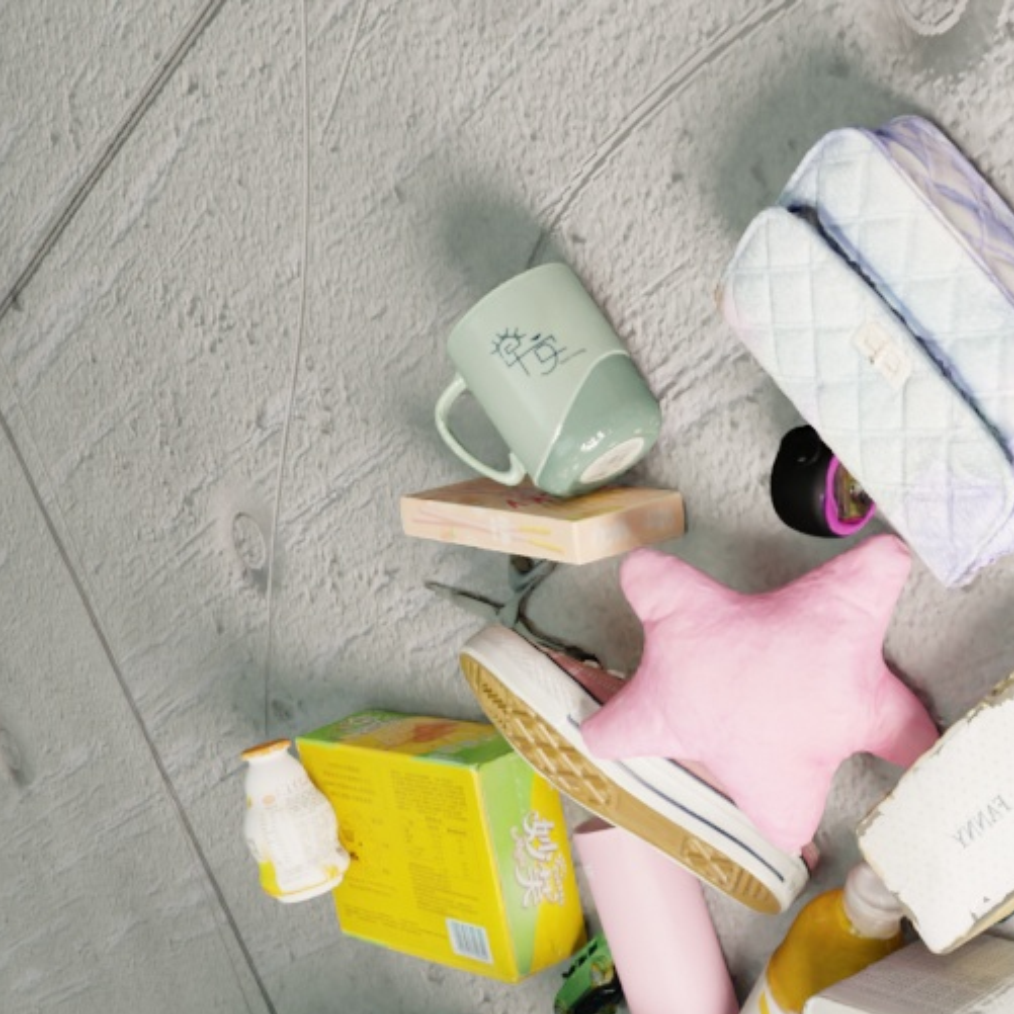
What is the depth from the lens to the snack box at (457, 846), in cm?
127.8
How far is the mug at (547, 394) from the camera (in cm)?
102.7
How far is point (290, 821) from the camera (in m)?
1.249
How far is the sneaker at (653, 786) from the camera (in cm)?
106.8
